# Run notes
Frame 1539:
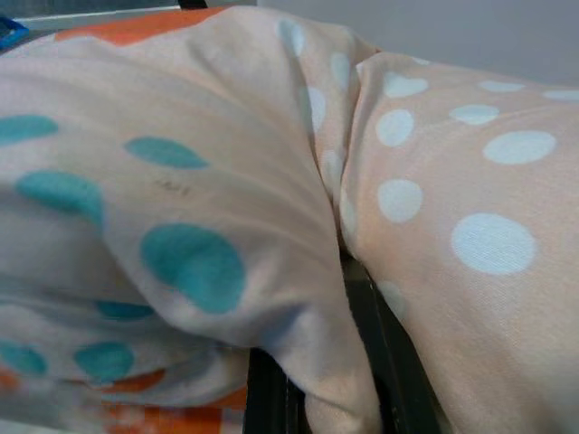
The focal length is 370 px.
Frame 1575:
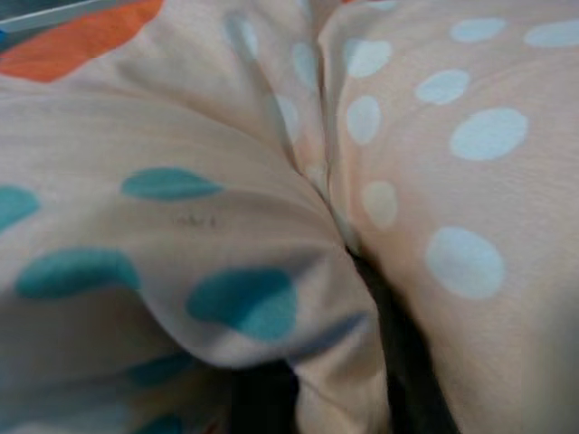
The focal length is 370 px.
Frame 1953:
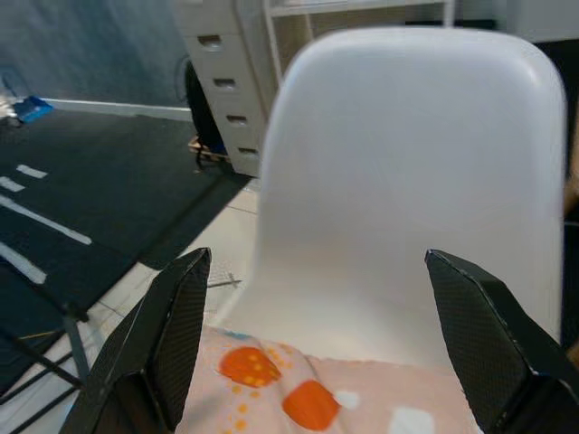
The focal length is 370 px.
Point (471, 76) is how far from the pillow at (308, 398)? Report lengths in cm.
31.4 cm
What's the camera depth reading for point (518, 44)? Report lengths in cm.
24.0 cm
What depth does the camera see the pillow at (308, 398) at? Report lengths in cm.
36.0 cm
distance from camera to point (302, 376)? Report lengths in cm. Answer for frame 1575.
6.0 cm
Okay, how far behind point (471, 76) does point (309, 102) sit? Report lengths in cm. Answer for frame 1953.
7.7 cm
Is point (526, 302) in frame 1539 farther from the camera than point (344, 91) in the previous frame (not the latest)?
no
